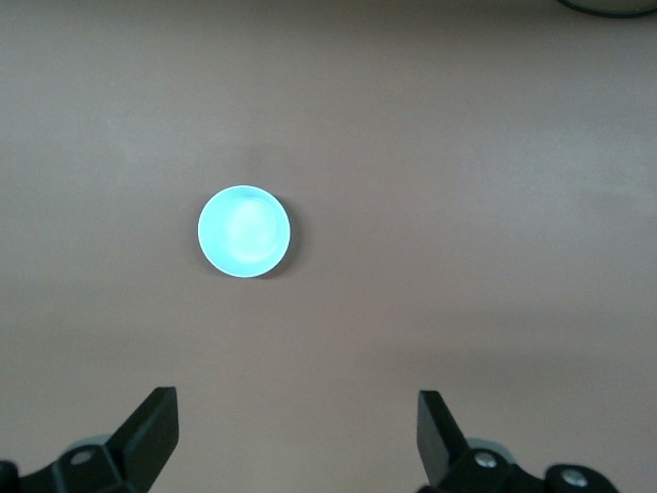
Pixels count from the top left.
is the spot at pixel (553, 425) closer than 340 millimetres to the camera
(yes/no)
No.
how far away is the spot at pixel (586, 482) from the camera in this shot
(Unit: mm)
92 millimetres.
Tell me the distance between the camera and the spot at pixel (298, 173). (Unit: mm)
573 millimetres.
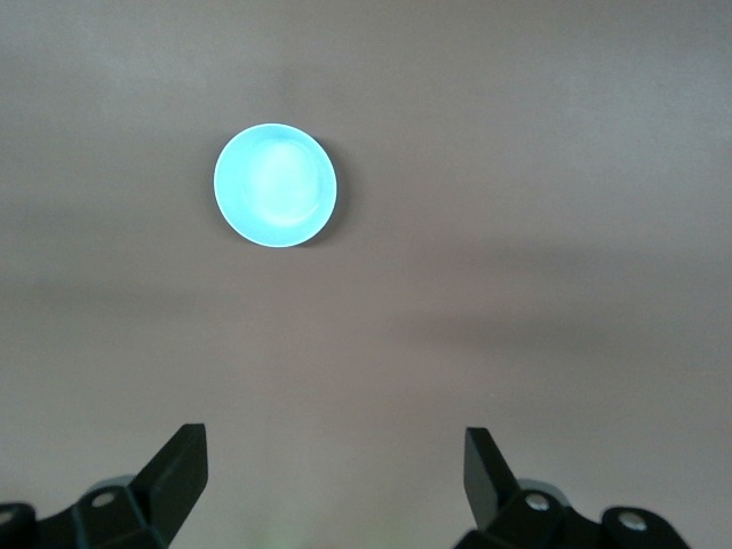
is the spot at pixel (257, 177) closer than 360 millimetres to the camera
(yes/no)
No.
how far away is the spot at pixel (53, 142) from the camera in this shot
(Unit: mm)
459 millimetres.
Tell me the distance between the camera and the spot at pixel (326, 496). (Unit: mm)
588 millimetres.
